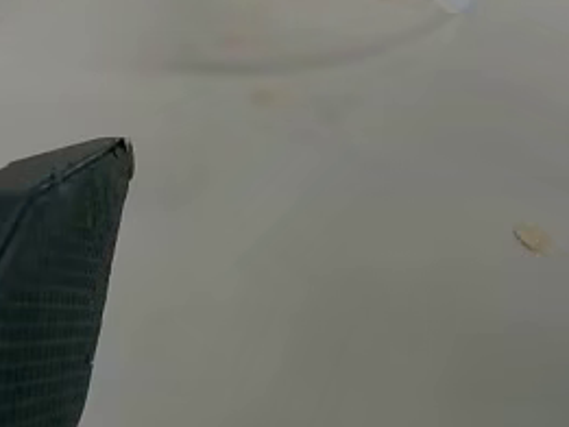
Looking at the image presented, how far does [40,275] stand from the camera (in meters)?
0.077

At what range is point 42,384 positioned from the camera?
0.254ft

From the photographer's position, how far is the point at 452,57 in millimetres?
187

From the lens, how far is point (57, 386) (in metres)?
0.082

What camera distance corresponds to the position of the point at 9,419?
0.235 ft

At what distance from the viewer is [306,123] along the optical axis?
17.6cm

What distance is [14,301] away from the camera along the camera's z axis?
7.2 centimetres
